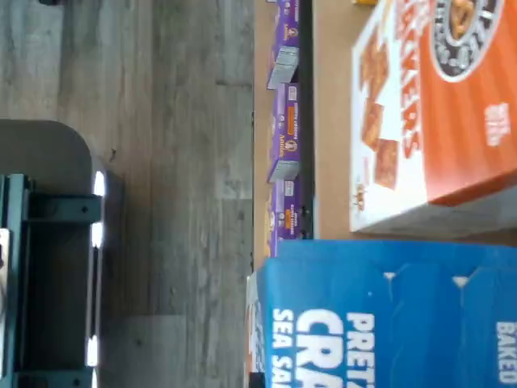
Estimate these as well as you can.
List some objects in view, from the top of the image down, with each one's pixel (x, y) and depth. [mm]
purple box: [283, 61]; 910 mm
orange cracker box: [434, 141]; 212 mm
purple box: [284, 153]; 820 mm
purple box: [283, 206]; 805 mm
dark green metal frame: [21, 206]; 645 mm

